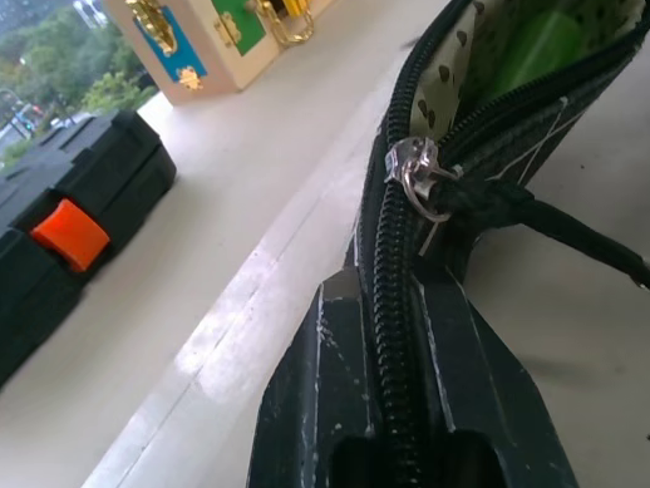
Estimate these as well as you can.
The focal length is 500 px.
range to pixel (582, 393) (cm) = 12.4
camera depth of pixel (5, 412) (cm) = 23.3
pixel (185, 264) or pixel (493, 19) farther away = pixel (185, 264)
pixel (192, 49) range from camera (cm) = 40.9
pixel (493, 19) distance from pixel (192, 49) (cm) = 33.6
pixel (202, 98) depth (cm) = 44.8
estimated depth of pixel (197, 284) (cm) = 24.1
